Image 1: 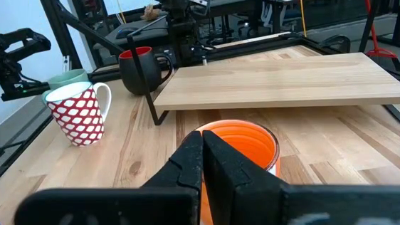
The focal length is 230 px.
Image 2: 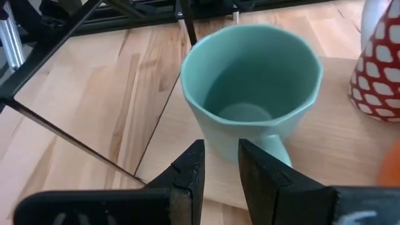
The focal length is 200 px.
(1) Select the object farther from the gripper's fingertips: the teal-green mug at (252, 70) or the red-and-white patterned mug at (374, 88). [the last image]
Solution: The red-and-white patterned mug.
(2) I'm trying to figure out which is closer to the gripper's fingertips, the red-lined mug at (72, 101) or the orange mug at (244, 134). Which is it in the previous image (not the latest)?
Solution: The orange mug.
